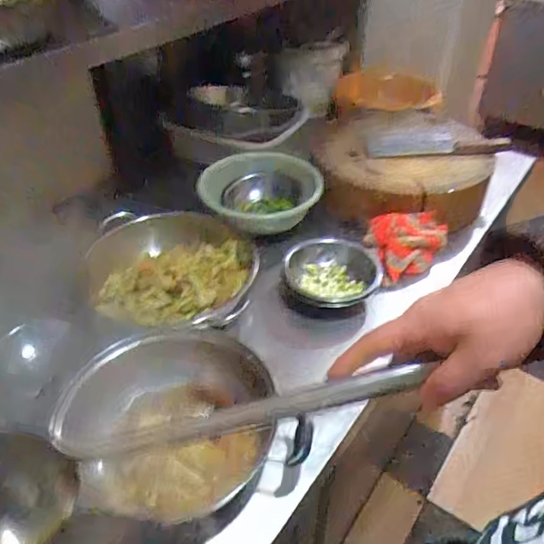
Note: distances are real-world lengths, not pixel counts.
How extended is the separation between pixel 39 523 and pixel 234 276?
54.6 centimetres

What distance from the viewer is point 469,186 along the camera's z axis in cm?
105.7

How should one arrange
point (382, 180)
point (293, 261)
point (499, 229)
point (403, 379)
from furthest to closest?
point (499, 229)
point (382, 180)
point (293, 261)
point (403, 379)

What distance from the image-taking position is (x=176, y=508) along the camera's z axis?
1.960ft

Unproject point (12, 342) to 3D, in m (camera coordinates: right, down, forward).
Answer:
(-0.393, 0.106, 0.760)

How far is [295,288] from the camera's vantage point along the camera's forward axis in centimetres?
85.2

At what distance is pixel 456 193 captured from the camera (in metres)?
1.03

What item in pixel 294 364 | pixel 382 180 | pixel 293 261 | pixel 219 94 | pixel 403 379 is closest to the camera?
pixel 403 379

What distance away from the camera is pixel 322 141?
52.62 inches

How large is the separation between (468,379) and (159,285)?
563 mm

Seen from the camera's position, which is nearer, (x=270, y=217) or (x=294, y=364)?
(x=294, y=364)

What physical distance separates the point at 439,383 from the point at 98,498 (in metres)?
0.44

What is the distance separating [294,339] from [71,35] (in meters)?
0.64

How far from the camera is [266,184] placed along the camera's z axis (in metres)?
1.14

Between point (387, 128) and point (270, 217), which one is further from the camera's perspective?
point (387, 128)

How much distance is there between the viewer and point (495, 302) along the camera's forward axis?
34.2 cm

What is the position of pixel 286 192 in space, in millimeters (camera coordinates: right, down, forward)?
(34, -180, 1142)

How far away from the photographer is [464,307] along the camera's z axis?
34.8cm

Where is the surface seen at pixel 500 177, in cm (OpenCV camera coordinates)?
(51.5, -21.3, 113.2)

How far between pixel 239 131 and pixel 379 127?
37.2cm

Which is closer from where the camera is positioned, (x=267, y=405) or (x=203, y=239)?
(x=267, y=405)

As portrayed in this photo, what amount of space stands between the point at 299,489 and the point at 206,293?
33.6 cm

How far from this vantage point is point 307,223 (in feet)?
3.56
